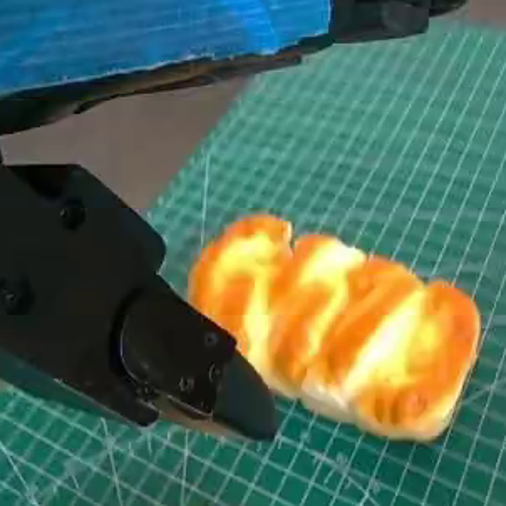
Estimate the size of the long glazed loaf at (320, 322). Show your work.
Real size ~ 10.8 cm
Endpoints: (192, 271), (464, 379)
Size in the image = sqrt((464 - 192)**2 + (379 - 271)**2) = 293 px
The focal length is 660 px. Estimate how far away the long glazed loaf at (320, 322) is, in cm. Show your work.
Depth = focal length * real size / size in the image = 660 * 10.8 / 293 = 24.3 cm
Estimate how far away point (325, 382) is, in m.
0.220
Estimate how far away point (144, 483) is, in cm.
23.9
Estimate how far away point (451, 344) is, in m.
0.223
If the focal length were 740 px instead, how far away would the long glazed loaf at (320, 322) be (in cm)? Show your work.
Depth = focal length * real size / size in the image = 740 * 10.8 / 293 = 27.3 cm
